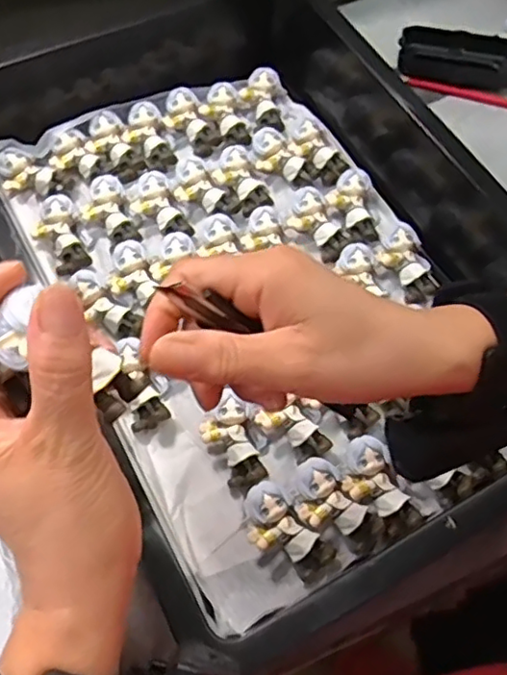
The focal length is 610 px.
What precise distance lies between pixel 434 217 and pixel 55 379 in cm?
35.3

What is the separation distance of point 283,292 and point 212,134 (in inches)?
12.10

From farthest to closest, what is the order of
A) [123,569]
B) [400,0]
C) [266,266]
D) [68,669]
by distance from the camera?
[400,0] > [266,266] > [123,569] > [68,669]

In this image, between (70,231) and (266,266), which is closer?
(266,266)

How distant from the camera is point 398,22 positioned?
0.603 metres

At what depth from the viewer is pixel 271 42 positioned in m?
0.532

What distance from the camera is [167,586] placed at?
285 mm

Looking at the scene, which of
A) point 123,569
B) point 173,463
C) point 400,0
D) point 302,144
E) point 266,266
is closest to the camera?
point 123,569

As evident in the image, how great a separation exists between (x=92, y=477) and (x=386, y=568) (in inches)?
5.97

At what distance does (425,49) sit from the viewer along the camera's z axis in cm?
54.5

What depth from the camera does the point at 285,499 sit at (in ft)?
1.200

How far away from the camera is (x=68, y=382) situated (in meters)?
0.204

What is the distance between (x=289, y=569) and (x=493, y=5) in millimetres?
545

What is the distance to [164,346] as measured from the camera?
9.34 inches

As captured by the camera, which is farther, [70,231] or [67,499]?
[70,231]

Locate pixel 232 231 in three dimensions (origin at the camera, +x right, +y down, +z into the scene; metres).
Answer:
(-0.016, -0.078, 0.457)

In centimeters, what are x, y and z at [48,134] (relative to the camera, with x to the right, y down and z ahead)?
(-16.0, -15.8, 48.7)

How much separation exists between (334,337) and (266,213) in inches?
9.44

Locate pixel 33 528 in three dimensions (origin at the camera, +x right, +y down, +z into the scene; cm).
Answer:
(-7.5, 6.5, 20.6)

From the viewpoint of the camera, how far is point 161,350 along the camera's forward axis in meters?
0.237

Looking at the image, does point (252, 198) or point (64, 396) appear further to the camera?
point (252, 198)

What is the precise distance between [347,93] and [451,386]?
372 mm

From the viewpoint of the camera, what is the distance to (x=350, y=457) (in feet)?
1.251
